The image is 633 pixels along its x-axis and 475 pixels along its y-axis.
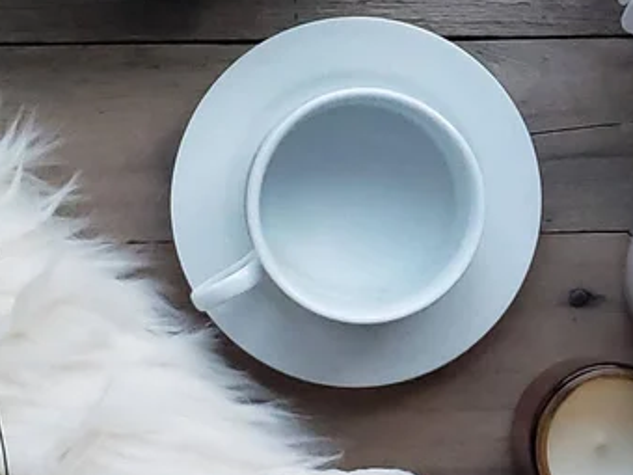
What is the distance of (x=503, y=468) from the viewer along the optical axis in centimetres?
82

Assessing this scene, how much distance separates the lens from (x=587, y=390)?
0.79 metres

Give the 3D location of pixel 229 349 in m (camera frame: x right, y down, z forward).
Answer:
(-0.05, 0.07, 0.80)

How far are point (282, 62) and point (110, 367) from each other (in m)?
0.19

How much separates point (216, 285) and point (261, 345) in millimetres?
71

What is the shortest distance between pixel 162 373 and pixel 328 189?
142 millimetres

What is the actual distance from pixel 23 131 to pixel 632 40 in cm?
36

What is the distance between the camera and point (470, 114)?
0.79 meters

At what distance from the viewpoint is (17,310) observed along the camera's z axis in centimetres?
74

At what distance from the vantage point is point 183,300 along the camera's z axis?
2.63ft

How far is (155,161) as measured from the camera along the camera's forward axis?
0.81 m

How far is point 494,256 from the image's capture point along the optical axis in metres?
0.79

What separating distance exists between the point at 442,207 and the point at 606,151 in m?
0.11

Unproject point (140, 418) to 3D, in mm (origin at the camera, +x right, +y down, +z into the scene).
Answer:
(-96, 98, 751)

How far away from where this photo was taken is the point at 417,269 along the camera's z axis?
2.59 feet

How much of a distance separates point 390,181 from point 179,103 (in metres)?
0.13

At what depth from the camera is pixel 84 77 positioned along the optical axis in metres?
0.81

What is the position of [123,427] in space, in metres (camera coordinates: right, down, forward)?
(-0.10, 0.10, 0.75)
